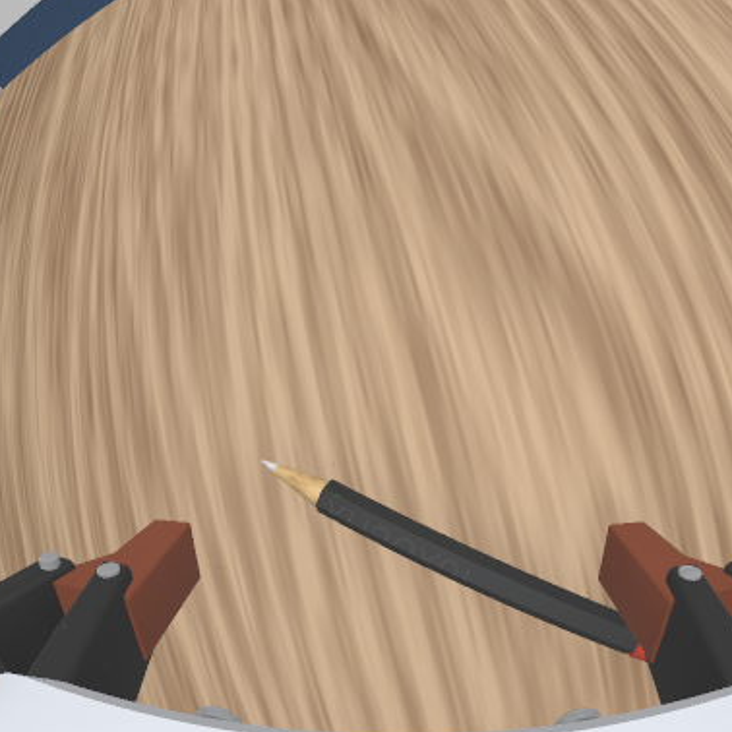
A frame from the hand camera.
what is distance of the pencil seen at 463,562 to the camera
Give it in cm. Answer in a sentence.
Answer:
The depth of the pencil seen at 463,562 is 11.2 cm.
Depth-wise, which is further back, the point at 638,378 or the point at 134,291? Answer in a sentence.
Answer:
Comparing how far the point at 638,378 and the point at 134,291 are from the camera, the farther is the point at 134,291.
Estimate the distance that separates the pencil seen at 463,562 and the point at 496,246. Give it in cm. Answer in a sentence.
Answer:
A string stretched from the pencil seen at 463,562 to the point at 496,246 would measure 9.0 cm.
How far apart, point to point, are the point at 347,545 and the point at 638,378, in cm? Answer in a sentence.
Answer:
The segment joining the point at 347,545 and the point at 638,378 has a length of 9.5 cm.
Give me the depth of the point at 504,504. Give it in cm. Answer in a sentence.
Answer:
The camera sees the point at 504,504 at a depth of 12.2 cm.
Is the point at 39,190 more distant from the camera than 42 cm?
Answer:
no
How far back from the lens is the point at 347,545, in cm? Answer in a sentence.
Answer:
The distance from the camera to the point at 347,545 is 13.1 cm.
Estimate the camera's range to the point at 496,246. Give it in cm. Answer in a sentence.
Answer:
The distance from the camera to the point at 496,246 is 13.8 cm.
